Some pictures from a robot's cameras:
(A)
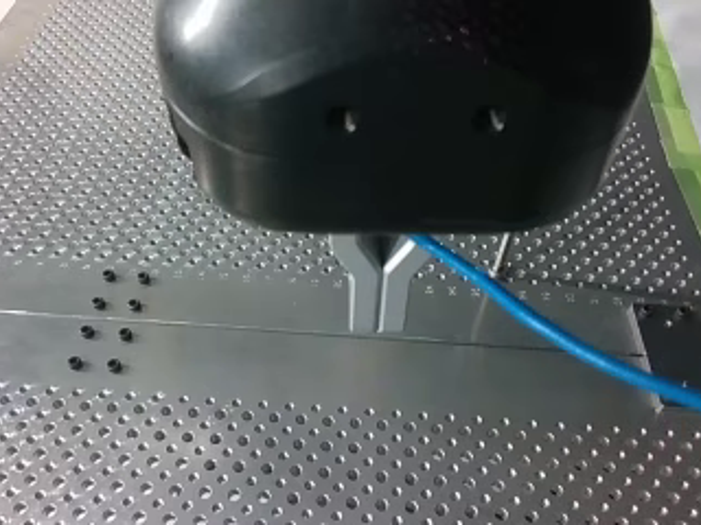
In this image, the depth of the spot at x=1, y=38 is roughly 32.2 inches.
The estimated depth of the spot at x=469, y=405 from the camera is 19.7 inches.
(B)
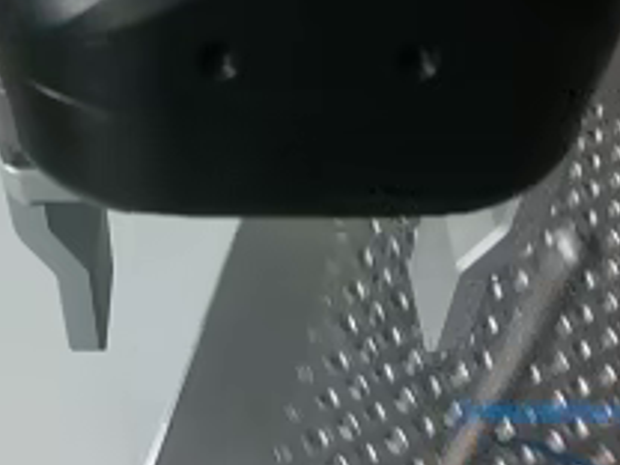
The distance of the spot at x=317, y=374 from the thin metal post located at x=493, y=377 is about 4.5 inches.
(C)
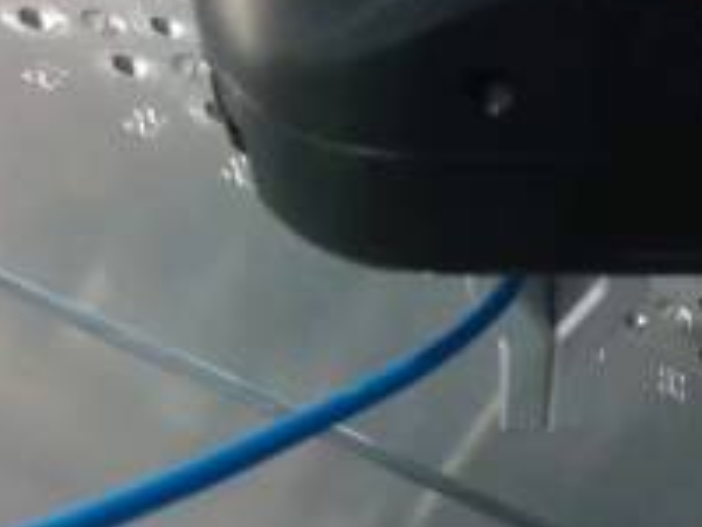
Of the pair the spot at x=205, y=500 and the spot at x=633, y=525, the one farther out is the spot at x=633, y=525.
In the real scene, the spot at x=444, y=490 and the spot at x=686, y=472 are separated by 2.2 inches, point to point.
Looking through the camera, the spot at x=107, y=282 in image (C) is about 7.1 inches away.
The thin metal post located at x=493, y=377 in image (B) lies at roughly 11.4 inches from the camera.
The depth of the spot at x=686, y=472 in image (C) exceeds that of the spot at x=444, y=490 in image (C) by 1.0 inches.
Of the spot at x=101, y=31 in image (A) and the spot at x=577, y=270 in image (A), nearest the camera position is the spot at x=577, y=270 in image (A).
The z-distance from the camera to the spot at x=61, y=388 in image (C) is 6.4 inches.
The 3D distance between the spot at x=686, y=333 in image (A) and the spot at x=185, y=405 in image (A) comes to 16.0 inches.
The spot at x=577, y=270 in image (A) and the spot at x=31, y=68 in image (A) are 25.4 inches apart.
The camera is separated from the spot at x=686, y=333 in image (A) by 21.8 inches.
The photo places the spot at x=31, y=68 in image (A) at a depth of 30.6 inches.
